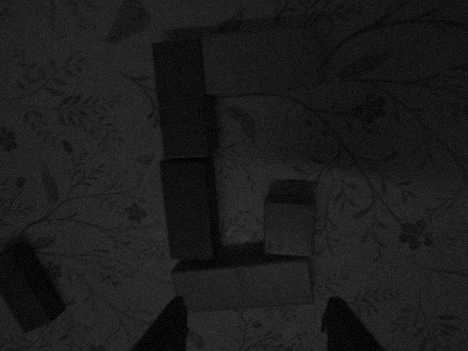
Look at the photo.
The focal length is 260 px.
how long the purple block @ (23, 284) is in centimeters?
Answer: 5.9
